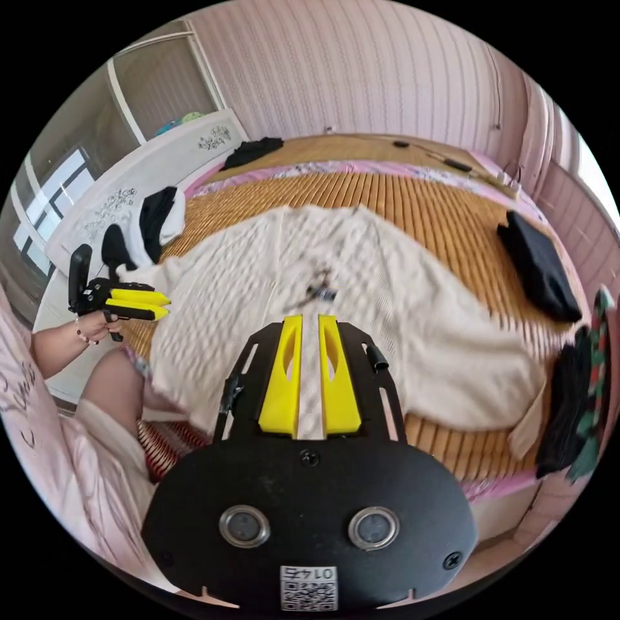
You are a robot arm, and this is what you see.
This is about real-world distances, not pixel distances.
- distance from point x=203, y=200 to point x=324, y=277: 885 millimetres
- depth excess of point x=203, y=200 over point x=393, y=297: 455 millimetres
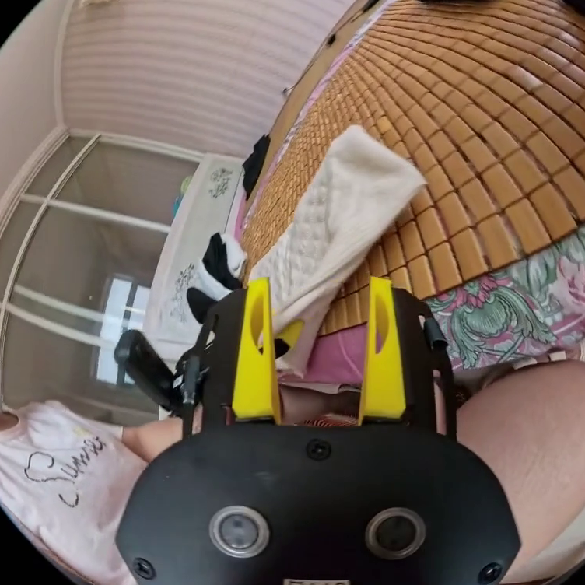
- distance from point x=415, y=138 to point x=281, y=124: 1342 millimetres
